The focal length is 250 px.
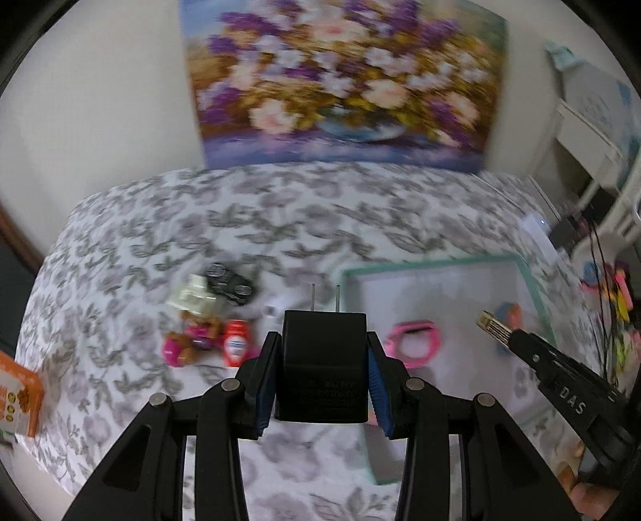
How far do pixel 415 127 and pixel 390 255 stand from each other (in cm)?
27.4

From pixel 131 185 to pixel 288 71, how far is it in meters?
0.45

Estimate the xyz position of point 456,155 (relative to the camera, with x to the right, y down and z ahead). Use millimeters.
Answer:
(288, -252, 414)

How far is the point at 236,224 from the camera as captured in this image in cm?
35.6

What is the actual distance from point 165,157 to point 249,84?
0.26 m

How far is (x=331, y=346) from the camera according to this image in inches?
4.02

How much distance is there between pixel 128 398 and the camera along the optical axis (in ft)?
0.70

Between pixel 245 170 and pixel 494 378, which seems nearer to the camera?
pixel 494 378

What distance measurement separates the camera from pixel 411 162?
43.9 cm

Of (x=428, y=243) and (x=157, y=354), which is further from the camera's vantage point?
(x=428, y=243)

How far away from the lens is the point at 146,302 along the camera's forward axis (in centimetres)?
28.4

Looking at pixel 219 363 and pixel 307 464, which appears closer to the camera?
pixel 307 464

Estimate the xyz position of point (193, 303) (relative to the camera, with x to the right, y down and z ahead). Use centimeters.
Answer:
(-14.5, 3.3, 25.7)

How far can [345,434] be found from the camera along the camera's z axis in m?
0.21

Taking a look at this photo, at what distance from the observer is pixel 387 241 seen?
13.14 inches

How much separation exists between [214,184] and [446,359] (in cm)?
47.0

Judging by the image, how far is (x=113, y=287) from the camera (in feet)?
0.97
